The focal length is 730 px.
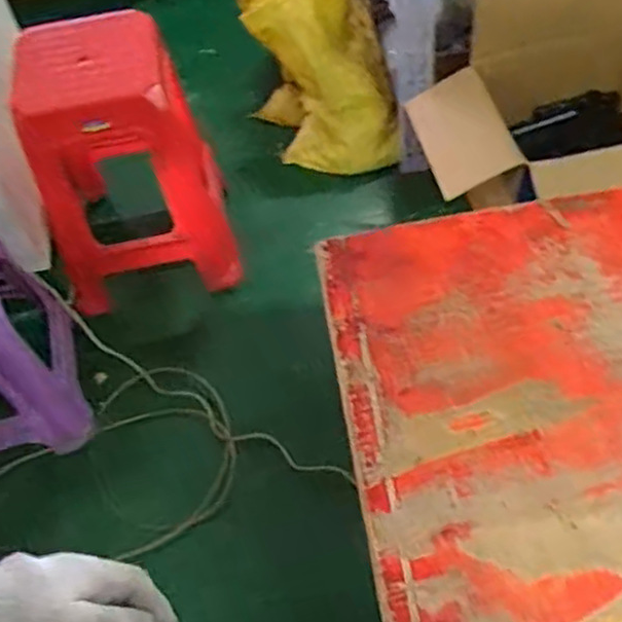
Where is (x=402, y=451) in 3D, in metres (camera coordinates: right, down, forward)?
(0.089, 0.137, 0.706)

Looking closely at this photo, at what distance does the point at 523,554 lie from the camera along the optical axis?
25.07 inches

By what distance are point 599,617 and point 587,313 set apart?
31.3 cm

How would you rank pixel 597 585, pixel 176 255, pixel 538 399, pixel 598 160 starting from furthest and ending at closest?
pixel 176 255
pixel 598 160
pixel 538 399
pixel 597 585

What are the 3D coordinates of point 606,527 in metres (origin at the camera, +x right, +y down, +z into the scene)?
(0.264, 0.194, 0.640)

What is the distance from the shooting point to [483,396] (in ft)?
2.412

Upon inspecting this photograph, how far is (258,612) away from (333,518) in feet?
0.790

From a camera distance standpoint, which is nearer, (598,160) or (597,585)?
(597,585)

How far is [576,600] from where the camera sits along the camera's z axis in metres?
0.608

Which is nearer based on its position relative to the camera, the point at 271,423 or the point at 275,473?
the point at 275,473

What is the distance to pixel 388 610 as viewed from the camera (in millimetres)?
623

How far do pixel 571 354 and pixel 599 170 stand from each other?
33.29 inches

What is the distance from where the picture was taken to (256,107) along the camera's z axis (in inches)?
78.20

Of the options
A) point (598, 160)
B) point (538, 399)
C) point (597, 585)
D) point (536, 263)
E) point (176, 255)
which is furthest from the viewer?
point (176, 255)

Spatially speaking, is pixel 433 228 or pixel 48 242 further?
pixel 48 242

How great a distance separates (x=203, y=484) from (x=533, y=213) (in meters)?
0.911

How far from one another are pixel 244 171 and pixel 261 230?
1.159ft

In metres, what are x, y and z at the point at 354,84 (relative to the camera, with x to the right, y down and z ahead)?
(0.106, -0.552, 1.797)

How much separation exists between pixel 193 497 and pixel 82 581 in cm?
96.0

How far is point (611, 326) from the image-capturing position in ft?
2.492

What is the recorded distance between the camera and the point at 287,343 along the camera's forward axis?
172.2cm

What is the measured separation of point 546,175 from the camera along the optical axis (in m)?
1.463

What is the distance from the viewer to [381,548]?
26.03 inches
